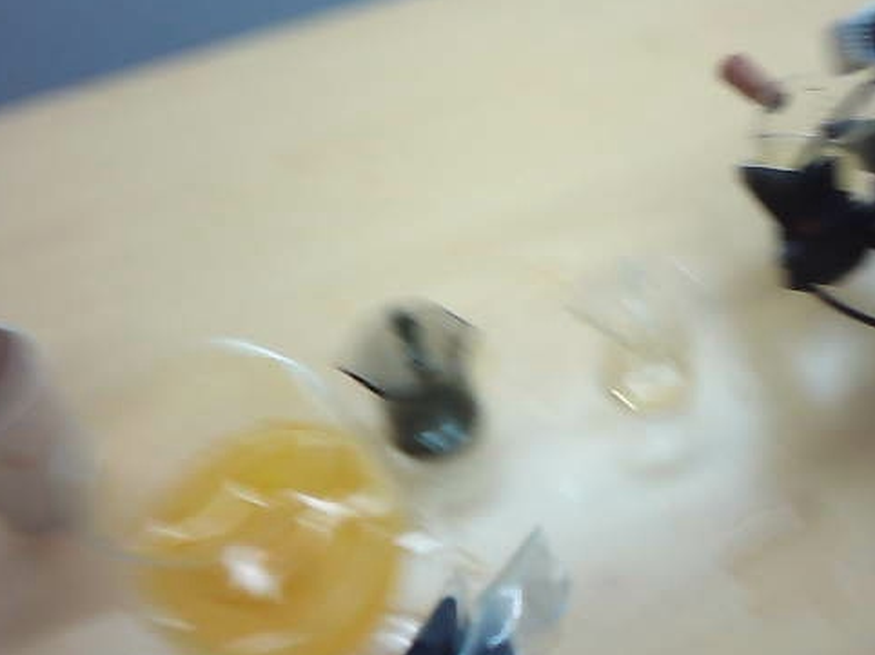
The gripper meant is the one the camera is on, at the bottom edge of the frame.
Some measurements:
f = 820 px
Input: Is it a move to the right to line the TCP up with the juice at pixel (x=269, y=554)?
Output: no
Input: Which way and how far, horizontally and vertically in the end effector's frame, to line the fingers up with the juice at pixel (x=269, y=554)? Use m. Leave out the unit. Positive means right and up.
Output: (-0.068, -0.093)
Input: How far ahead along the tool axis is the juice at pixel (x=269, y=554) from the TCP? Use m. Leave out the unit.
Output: 0.101
